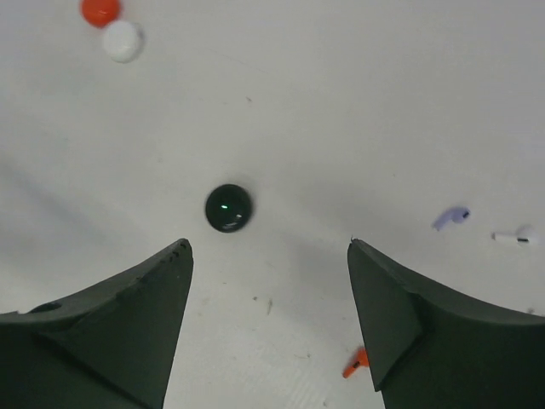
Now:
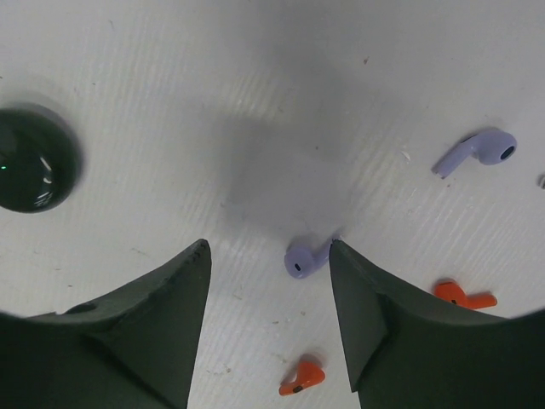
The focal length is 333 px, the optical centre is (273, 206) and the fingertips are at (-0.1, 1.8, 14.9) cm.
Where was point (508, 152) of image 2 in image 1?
[467, 215]
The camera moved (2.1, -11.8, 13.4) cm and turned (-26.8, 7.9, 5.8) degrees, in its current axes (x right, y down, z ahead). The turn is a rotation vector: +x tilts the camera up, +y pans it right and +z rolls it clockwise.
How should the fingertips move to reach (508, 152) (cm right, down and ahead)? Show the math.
Same point in image 1: (467, 215)
Lens distortion: small
Corrected for the turn = (467, 215) rotated by (26.8, -7.9, -5.8) degrees = (419, 35)
Shift in y = 35 - 152 = -117 px
Pixels from centre = 35 - 206 = -171 px
Depth = (focal length * move down - pixels from centre * move ahead) / shift = (333 * (-11.8) - (-171) * 13.4) / (-117) = (-3929.4 - (-2291.4)) / (-117) = -1638 / (-117) = 14.0 cm
Right of the camera = (x - centre x) * depth / focal length = (508 - 273) * 14.0 / 333 = 9.9 cm
Down from the camera = (y - centre y) * depth / focal length = (152 - 206) * 14.0 / 333 = -2.3 cm
From the fingertips = (right, down, depth) - fingertips = (9.9, -2.3, 14.0) - (-0.1, 1.8, 14.9) = (10.0, -4.1, -0.9) cm
Would closing now pinch that exact spot? no
